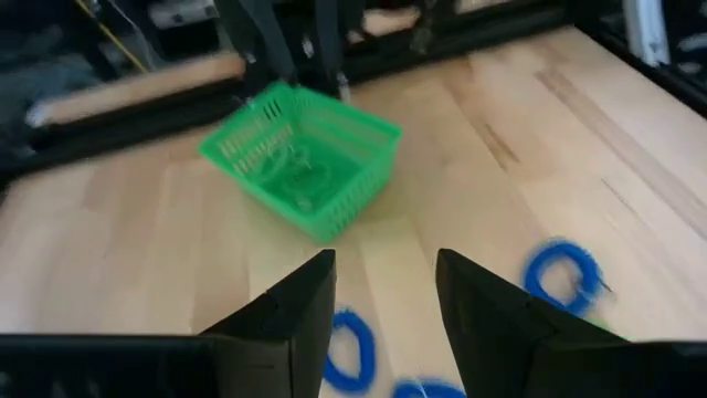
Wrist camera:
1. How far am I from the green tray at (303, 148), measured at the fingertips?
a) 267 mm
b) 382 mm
a) 267 mm
